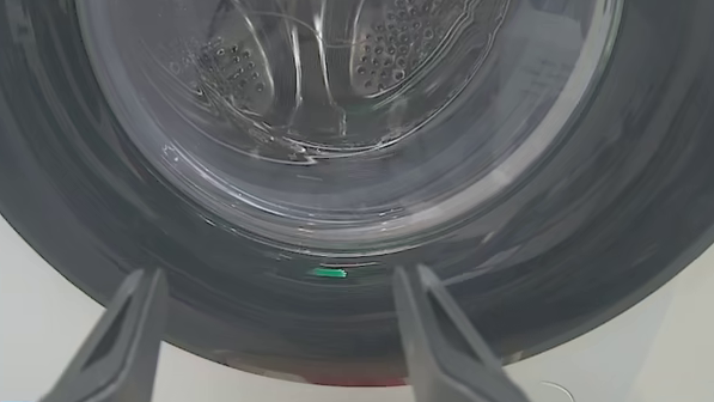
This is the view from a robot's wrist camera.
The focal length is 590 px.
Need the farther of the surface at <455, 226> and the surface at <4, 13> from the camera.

surface at <455, 226>

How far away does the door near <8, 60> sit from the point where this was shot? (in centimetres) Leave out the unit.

30.1

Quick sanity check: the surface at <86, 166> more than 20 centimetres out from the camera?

Yep.

